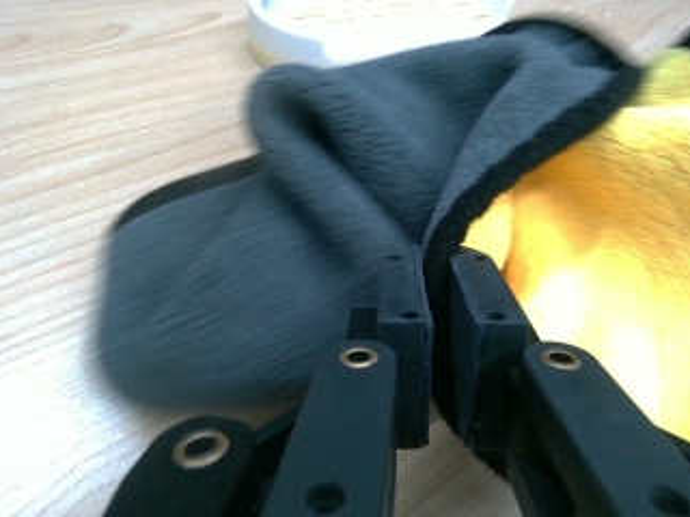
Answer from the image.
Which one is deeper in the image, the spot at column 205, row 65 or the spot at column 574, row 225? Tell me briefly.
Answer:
The spot at column 205, row 65 is the farther one.
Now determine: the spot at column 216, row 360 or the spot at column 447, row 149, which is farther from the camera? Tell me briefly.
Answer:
That's the spot at column 447, row 149.
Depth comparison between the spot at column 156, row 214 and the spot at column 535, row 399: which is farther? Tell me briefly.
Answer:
The spot at column 156, row 214 is further.
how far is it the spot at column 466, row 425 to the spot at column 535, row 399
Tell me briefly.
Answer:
Just about 20 millimetres.
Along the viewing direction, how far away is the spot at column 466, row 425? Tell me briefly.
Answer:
The camera is 80 millimetres from the spot at column 466, row 425.
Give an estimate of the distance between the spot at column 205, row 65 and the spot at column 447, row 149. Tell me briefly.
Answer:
About 155 millimetres apart.
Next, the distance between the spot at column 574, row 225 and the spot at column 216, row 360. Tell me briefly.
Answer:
It's about 111 millimetres.
